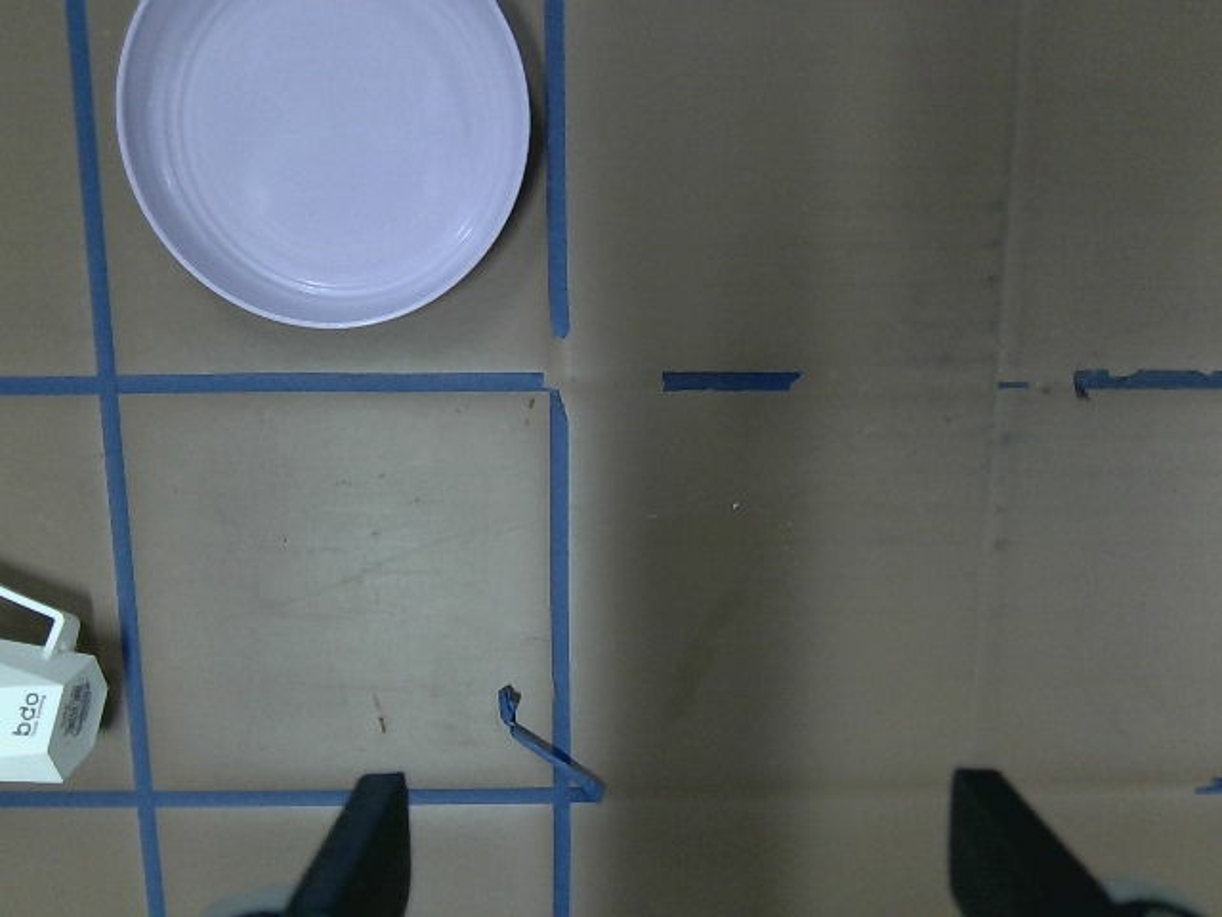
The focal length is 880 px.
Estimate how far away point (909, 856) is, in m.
0.524
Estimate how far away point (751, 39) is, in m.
0.448
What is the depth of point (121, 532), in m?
0.482
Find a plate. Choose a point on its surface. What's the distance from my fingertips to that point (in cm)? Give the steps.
Where the fingertips would meet: at (684, 779), depth ≈ 16.0 cm
Plate: at (325, 151), depth ≈ 44.9 cm
Ahead = object depth - fingertip depth = 44.9 - 16.0 = 28.9 cm
Right of the fingertips ≈ -16.1 cm
Down from the fingertips ≈ -21.4 cm
Total distance = sqrt(ahead^2 + right^2 + down^2) = sqrt(28.9^2 + (-16.1)^2 + (-21.4)^2) = 39.4 cm
